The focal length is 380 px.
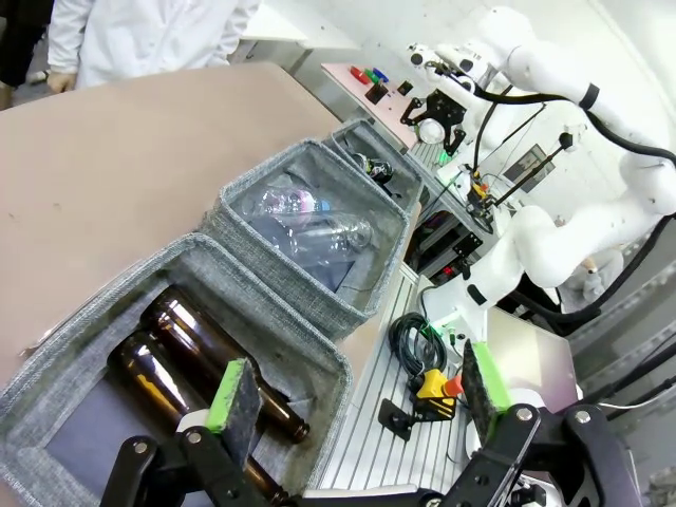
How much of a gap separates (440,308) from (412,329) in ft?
0.340

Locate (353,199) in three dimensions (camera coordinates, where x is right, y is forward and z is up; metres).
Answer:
(0.025, 0.650, 0.104)

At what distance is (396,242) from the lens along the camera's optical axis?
57.6 centimetres

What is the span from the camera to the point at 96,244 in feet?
1.150

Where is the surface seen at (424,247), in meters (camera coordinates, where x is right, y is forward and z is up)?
(0.583, 2.574, 0.081)

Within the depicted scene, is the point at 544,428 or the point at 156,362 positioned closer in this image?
the point at 544,428

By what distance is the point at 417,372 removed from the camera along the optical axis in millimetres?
799

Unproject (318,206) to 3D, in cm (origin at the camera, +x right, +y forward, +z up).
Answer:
(-3.5, 65.4, 9.1)

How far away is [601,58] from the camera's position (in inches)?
89.95

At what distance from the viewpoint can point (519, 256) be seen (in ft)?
2.632

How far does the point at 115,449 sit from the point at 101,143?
38.2 centimetres

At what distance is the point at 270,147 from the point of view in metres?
0.696

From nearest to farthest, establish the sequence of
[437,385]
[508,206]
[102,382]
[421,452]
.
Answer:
[102,382], [421,452], [437,385], [508,206]

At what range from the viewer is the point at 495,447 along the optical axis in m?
0.080

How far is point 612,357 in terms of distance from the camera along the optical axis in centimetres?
253.2

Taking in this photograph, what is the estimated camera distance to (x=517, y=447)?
0.258 ft

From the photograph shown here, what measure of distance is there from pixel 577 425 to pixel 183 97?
2.333ft

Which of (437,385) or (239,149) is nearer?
(239,149)

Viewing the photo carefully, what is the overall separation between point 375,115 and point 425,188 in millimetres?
476

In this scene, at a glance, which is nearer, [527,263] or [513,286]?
[527,263]

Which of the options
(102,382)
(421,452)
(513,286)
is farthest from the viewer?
(513,286)

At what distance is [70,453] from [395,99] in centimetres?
244.7

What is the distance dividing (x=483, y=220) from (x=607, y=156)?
177.1 centimetres
